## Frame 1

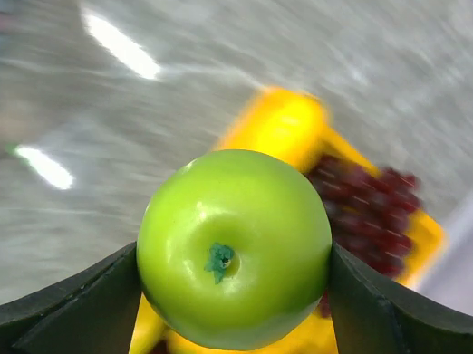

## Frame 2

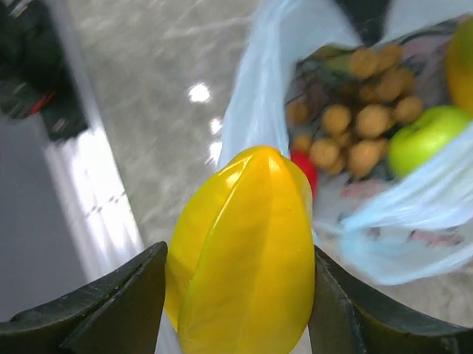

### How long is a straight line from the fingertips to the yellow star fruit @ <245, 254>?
The fingertips are 0.033 meters from the yellow star fruit @ <245, 254>.

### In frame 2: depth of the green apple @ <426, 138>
Roughly 0.308 meters from the viewpoint.

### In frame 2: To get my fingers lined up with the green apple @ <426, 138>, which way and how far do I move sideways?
About 0.160 meters right, I think.

